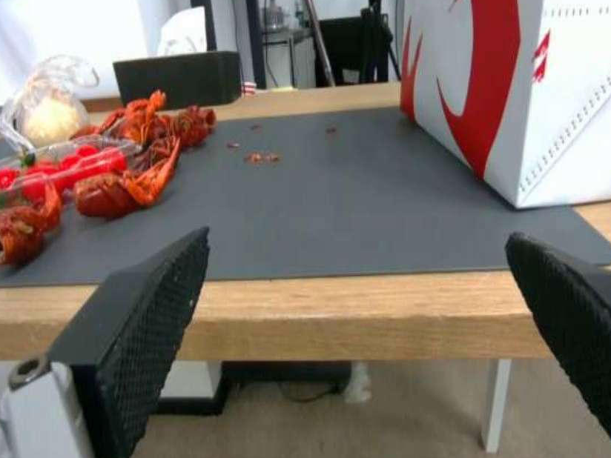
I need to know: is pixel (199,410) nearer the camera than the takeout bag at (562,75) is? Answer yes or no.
No
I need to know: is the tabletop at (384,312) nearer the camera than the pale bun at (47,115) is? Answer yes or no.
Yes
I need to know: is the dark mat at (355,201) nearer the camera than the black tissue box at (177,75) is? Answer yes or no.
Yes
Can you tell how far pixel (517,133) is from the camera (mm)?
~239 mm
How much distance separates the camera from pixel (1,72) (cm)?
~89.9 cm
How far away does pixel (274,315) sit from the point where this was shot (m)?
~0.198 m
